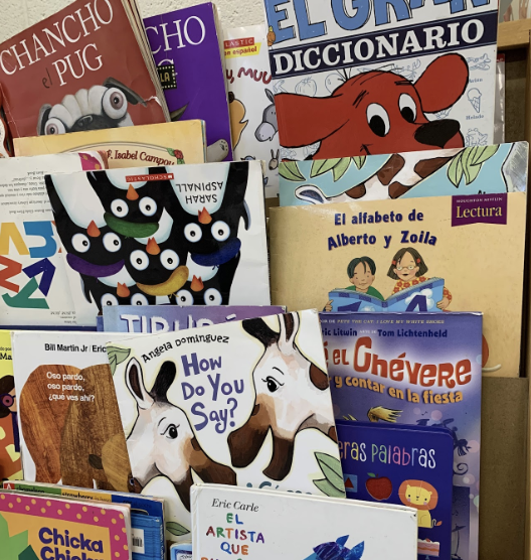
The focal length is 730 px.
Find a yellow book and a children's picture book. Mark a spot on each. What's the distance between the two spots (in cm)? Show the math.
Yellow book: at (127, 144), depth ≈ 76.8 cm
Children's picture book: at (409, 261), depth ≈ 69.8 cm
Difference across the image ≈ 30.9 cm
Depth difference = 76.8 - 69.8 = 7.0 cm
Distance = sqrt(difference across the image^2 + depth difference^2) = sqrt(30.9^2 + 7.0^2) = 31.7 cm
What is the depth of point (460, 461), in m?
0.674
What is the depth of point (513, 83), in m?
0.783
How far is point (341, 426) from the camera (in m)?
0.668
